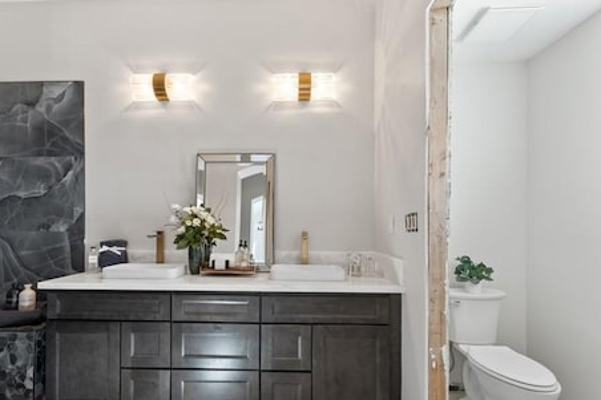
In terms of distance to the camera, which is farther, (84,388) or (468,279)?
(468,279)

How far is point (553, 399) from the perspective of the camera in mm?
1976

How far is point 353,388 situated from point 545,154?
1.94 m

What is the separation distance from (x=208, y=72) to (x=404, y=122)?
145 cm

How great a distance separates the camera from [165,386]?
2172 millimetres

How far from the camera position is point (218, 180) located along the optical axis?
113 inches

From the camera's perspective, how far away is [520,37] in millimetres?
2770

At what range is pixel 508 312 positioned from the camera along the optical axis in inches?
114

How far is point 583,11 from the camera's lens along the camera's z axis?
2.48 metres

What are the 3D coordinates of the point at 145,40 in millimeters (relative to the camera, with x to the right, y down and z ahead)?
(-1084, -1102, 2914)

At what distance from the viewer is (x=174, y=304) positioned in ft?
7.26

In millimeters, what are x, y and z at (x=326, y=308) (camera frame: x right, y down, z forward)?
(139, 601, 2230)

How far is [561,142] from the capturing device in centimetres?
265

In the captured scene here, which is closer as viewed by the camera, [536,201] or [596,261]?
[596,261]

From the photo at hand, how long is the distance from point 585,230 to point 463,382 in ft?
3.86

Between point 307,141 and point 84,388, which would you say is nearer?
point 84,388

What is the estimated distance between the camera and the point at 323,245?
285cm

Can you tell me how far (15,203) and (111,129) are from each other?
2.79 ft

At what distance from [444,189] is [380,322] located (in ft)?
2.68

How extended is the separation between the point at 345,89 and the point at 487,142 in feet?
3.48

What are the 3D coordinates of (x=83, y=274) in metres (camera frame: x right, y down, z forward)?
(-1.43, 0.49, 2.60)
